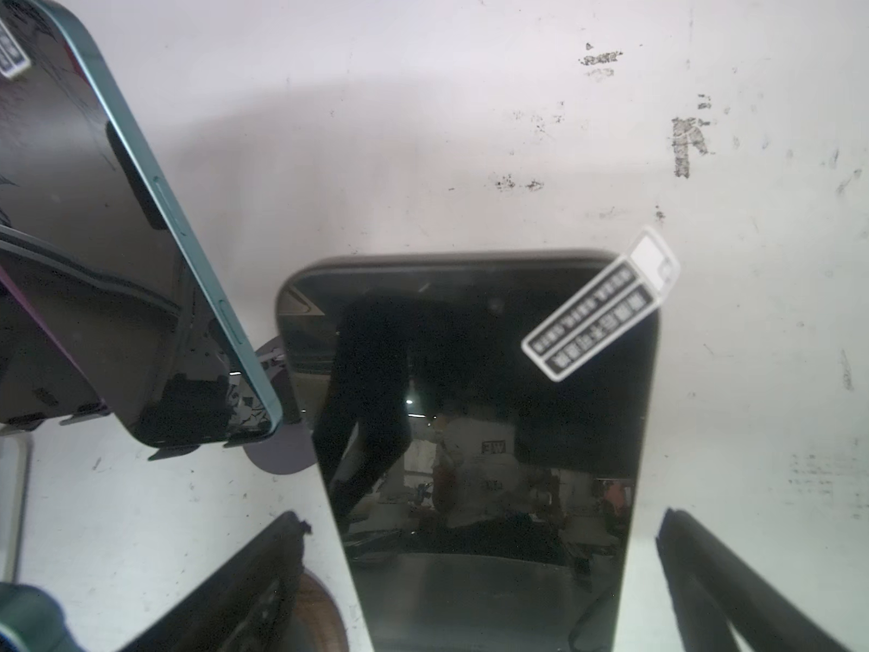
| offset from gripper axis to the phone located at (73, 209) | 13.5 cm to the left; 6.5 cm up |
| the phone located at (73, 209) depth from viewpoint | 11.9 cm |
